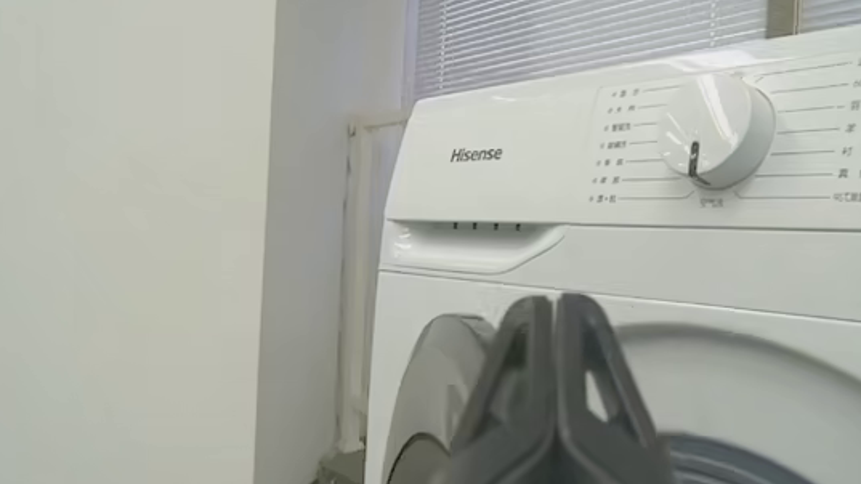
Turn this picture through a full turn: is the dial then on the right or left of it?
right
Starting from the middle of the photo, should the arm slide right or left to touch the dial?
right
